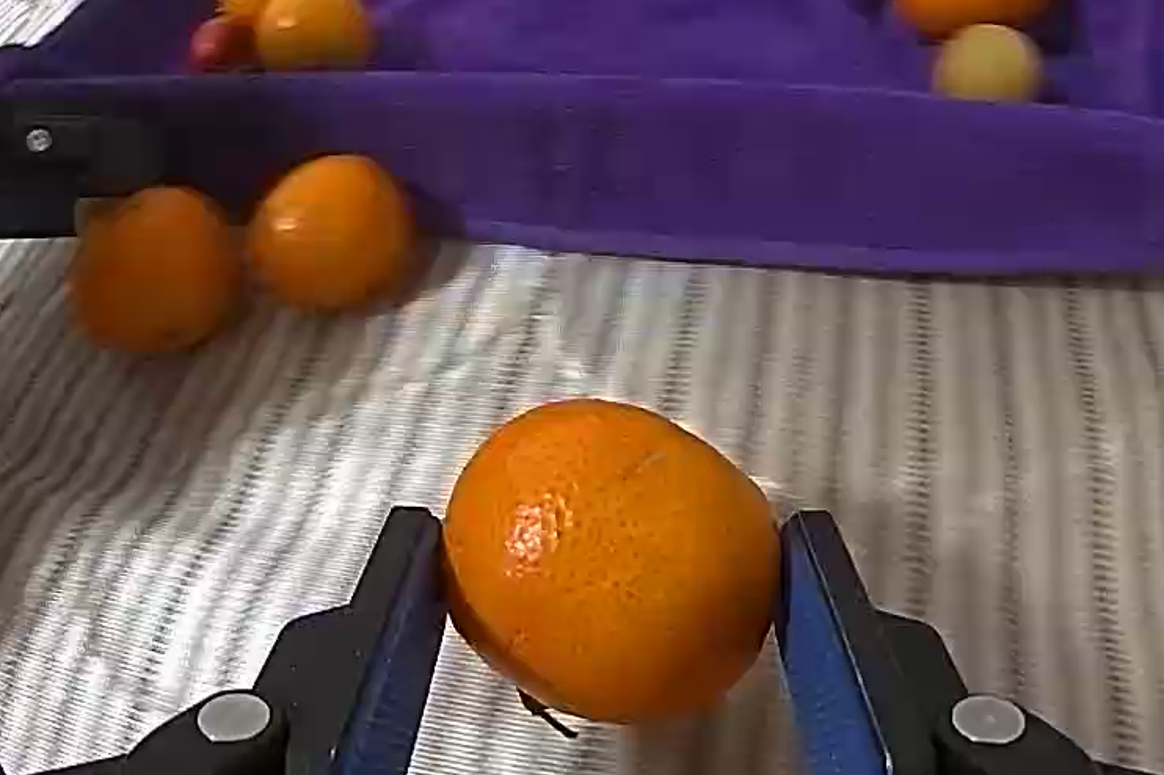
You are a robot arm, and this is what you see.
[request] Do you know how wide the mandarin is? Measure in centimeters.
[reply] 4.0
